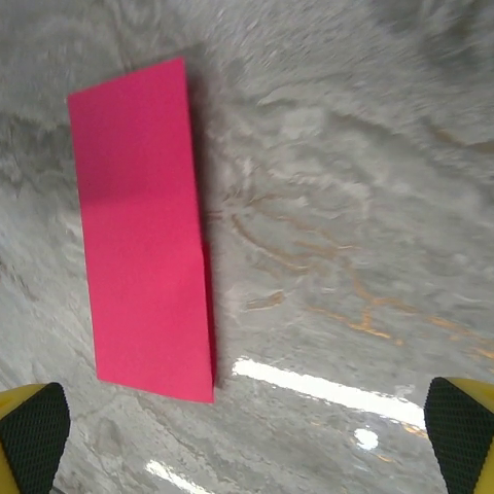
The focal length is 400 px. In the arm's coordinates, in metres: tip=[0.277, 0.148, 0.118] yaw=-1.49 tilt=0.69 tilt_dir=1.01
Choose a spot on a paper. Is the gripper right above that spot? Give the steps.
Paper: pixel (130, 120)
Where the gripper would land: (376, 313)
Offset right in the picture ≈ -0.141 m
Offset up in the picture ≈ 0.107 m
Picture right, in the arm's axes = (cos(yaw), sin(yaw)) = (cos(-1.49), sin(-1.49)) = (0.081, -0.997)
Picture up, in the arm's axes = (-sin(yaw), cos(yaw)) = (0.997, 0.081)
Move = offset right × picture right + offset up × picture up = -0.141 × (0.081, -0.997) + 0.107 × (0.997, 0.081) = (0.095, 0.149) m
Target = tip + move = (0.277, 0.148) + (0.095, 0.149) = (0.372, 0.297) m
Length of the move = √(0.095² + 0.149²) = 0.177 m
Lined up (within 0.02 m)? 0.177 ≥ 0.02, so no
